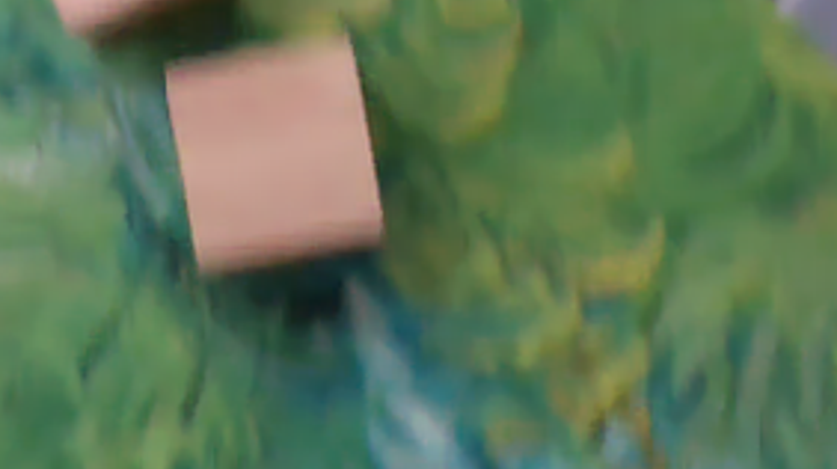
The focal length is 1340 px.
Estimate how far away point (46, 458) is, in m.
0.470
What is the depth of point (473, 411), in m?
0.474
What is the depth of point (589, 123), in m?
0.477
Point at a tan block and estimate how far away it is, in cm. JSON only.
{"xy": [268, 102], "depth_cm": 41.7}
